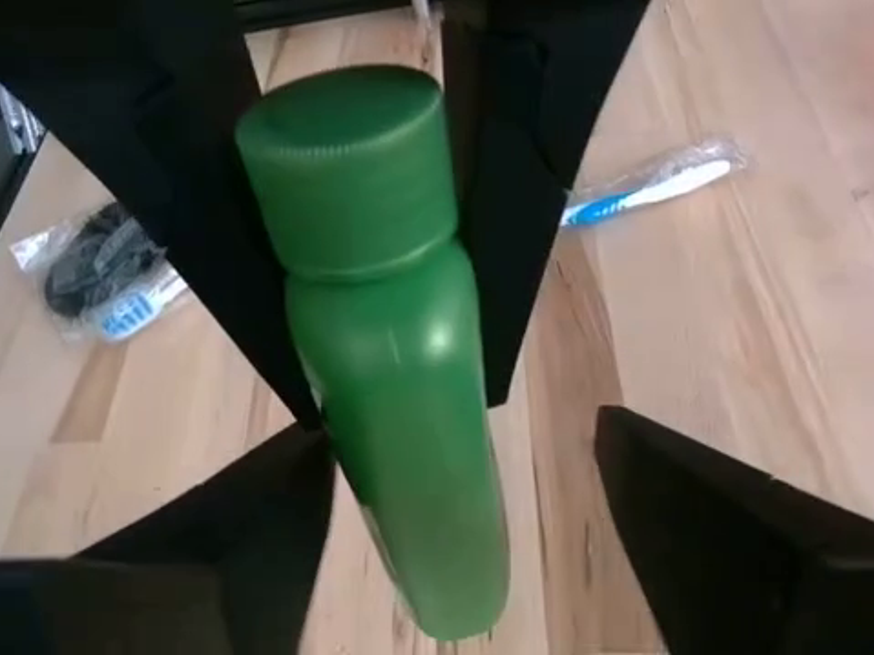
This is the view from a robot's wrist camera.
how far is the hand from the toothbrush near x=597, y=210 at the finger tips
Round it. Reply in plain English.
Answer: Around 10 inches to the toothbrush near x=597, y=210.
